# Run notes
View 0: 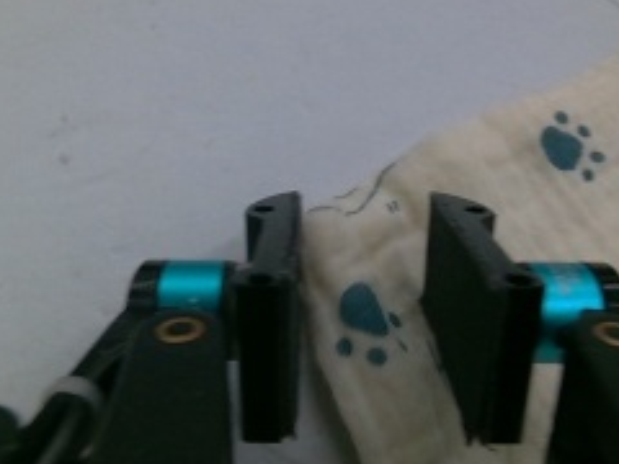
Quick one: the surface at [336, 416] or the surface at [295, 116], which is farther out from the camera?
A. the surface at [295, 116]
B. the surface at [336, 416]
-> A
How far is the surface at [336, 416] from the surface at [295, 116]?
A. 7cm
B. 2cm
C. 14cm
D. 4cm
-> A
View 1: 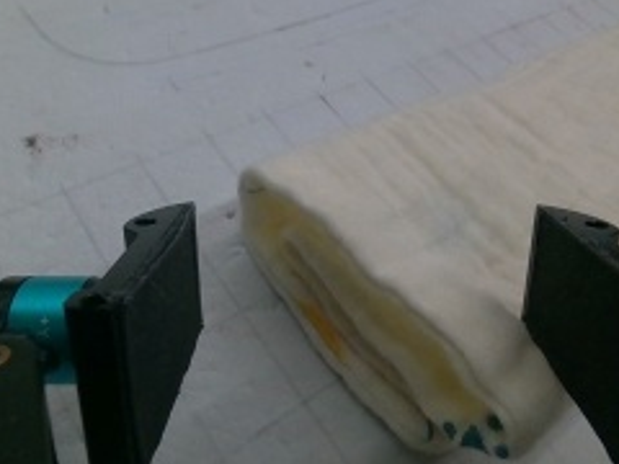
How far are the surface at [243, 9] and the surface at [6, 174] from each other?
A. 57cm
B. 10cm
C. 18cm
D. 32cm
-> B
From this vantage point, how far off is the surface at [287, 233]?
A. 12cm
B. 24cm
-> A
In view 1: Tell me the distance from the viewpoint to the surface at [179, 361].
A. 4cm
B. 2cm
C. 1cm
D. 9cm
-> D
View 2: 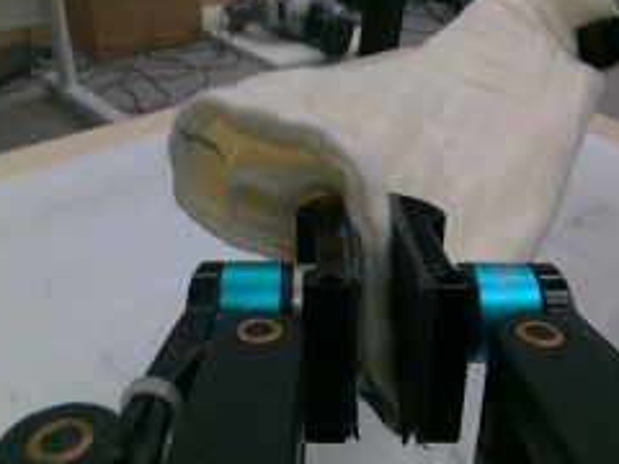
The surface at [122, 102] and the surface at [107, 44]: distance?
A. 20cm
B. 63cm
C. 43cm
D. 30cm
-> C
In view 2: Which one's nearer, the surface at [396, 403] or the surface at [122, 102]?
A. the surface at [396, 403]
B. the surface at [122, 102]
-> A
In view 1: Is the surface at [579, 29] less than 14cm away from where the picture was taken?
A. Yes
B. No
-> B
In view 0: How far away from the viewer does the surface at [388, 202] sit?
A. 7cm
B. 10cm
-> B
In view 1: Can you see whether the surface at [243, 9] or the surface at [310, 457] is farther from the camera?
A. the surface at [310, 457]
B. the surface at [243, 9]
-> B
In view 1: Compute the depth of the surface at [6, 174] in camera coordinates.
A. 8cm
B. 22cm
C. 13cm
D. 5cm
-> C
